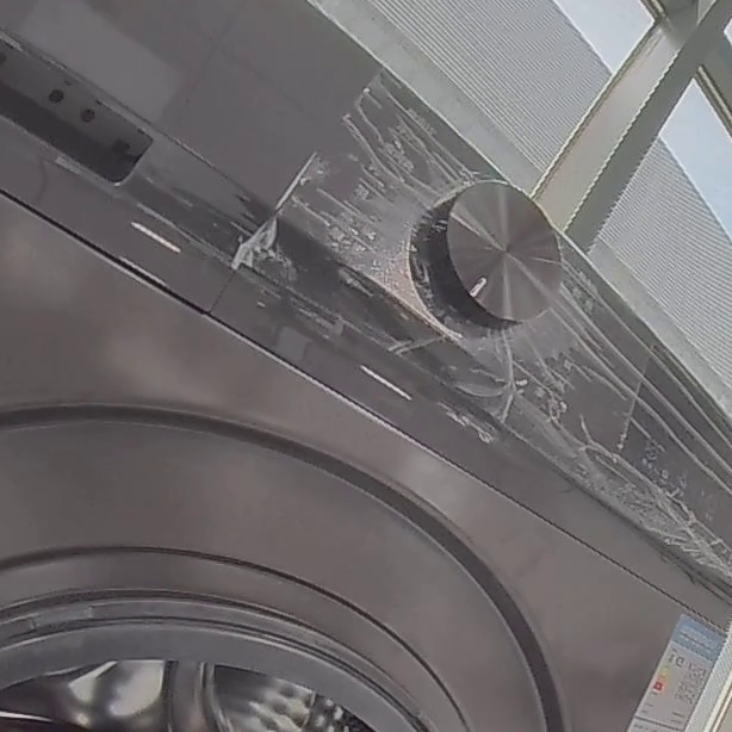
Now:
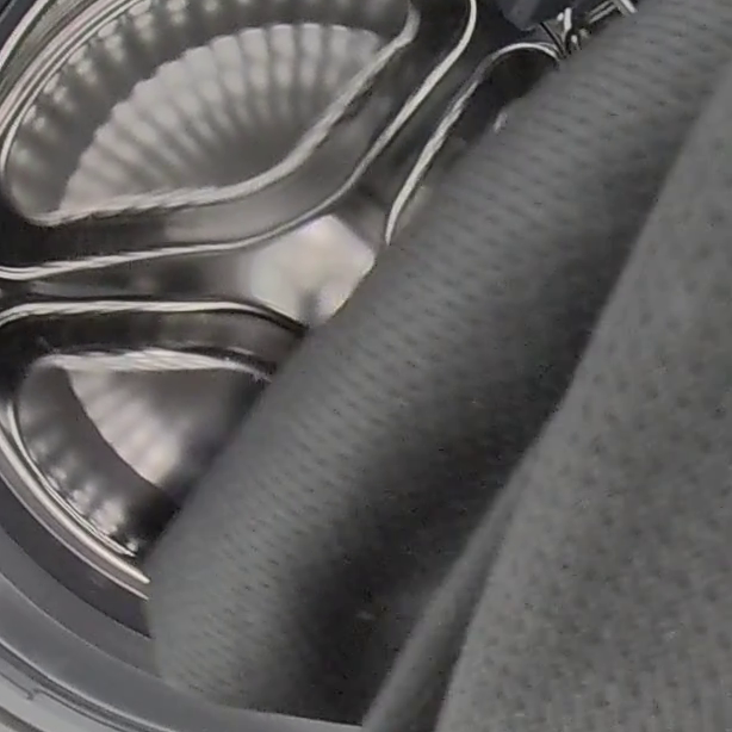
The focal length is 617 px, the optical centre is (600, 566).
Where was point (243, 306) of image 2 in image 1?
[58, 714]
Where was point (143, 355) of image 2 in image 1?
out of view
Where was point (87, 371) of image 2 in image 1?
out of view
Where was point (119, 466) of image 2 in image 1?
out of view
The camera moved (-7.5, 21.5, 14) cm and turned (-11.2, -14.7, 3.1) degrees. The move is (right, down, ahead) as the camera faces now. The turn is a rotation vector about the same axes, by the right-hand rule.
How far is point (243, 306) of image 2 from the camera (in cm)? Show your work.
Same point in image 1: (58, 714)
Lens distortion: too large to triangulate
Estimated depth ≈ 34.2 cm
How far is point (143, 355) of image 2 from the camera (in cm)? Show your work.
Same point in image 1: out of view, so can't triangulate
Estimated depth ≈ 33.2 cm
